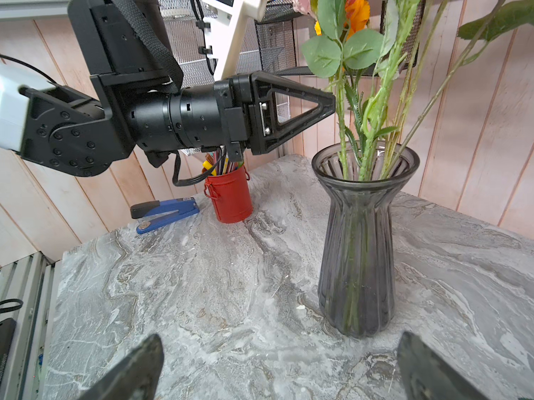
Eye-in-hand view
<question>Say whether the vase seen at 356,269 is left of the gripper. (yes/no)</question>
<answer>no</answer>
<question>Would a 25 cm advance of the TCP along its approach vector fall short of the vase seen at 356,269? (yes/no)</question>
<answer>no</answer>
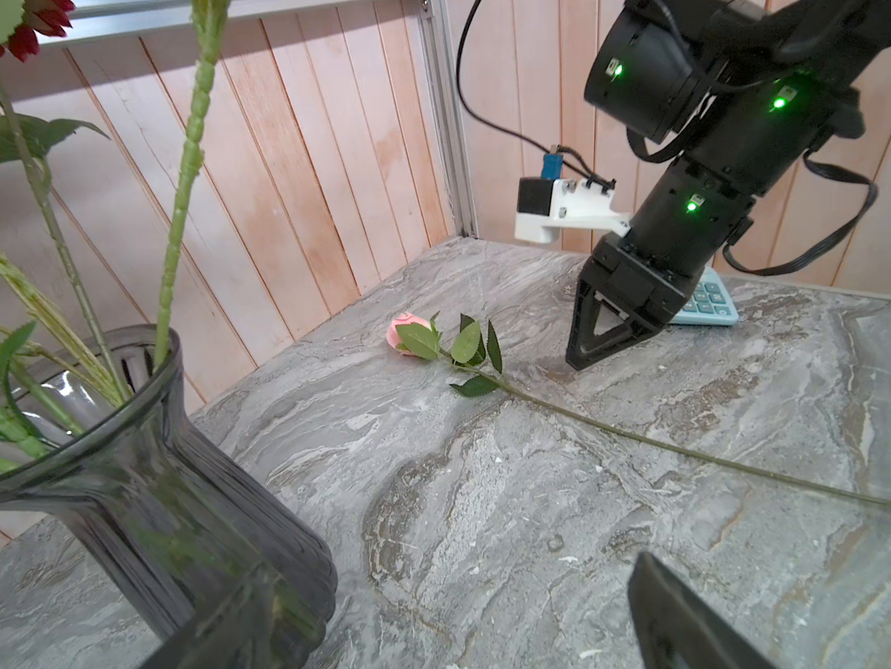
<question>Say whether the vase seen at 167,511 is left of the gripper. (yes/no)</question>
<answer>yes</answer>
<question>Would a 16 cm advance of the TCP along its approach vector fall short of the vase seen at 167,511? (yes/no)</question>
<answer>no</answer>
